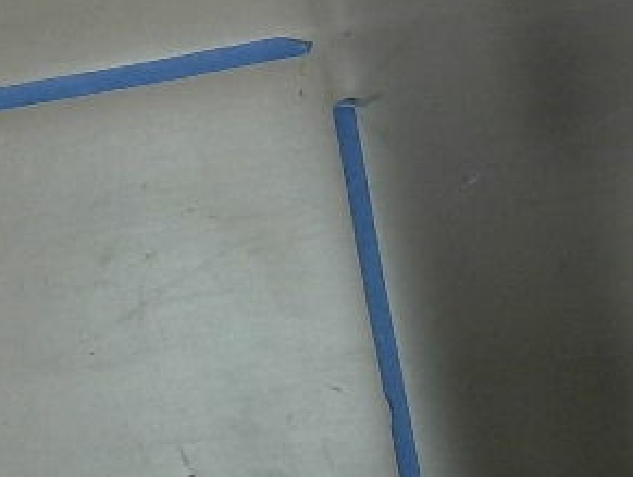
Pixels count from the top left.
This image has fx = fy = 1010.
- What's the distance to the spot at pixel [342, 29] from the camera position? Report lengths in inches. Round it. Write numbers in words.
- eighteen inches
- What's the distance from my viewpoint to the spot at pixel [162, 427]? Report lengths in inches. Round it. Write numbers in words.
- nineteen inches
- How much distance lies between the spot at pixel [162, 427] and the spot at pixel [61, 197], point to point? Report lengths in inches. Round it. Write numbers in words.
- five inches
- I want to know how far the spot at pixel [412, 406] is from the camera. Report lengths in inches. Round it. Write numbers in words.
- nineteen inches
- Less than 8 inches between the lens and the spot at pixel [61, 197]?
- no
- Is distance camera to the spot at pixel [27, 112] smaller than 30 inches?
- yes
